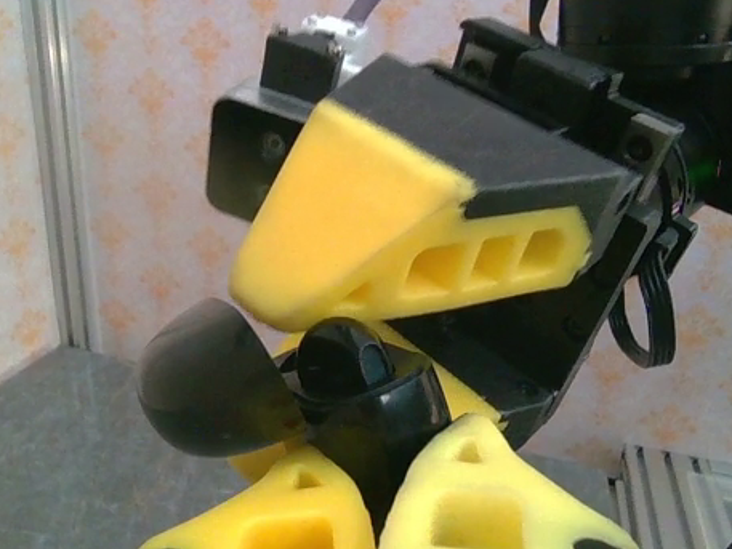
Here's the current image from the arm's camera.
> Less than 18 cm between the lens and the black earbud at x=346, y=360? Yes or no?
Yes.
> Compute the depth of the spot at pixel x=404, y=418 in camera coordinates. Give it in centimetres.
About 8.7 cm.
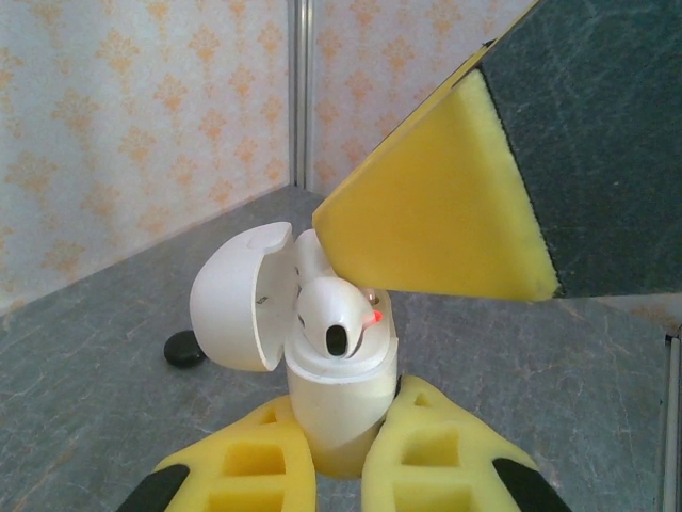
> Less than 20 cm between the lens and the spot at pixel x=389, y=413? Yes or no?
Yes.
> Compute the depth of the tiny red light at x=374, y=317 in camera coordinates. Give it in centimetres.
About 7.9 cm.
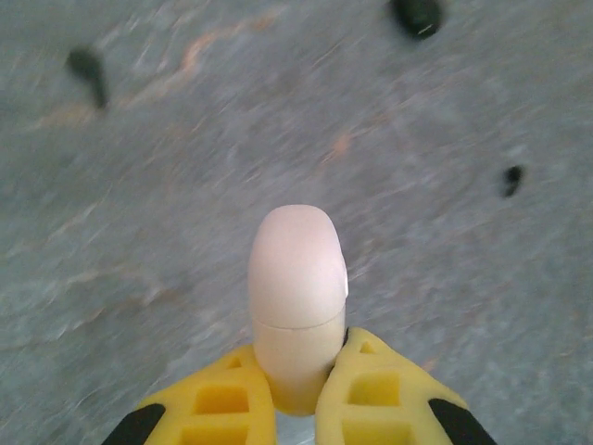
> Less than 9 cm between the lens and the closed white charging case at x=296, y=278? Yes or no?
Yes.
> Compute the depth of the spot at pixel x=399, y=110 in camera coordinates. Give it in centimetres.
About 29.2 cm.
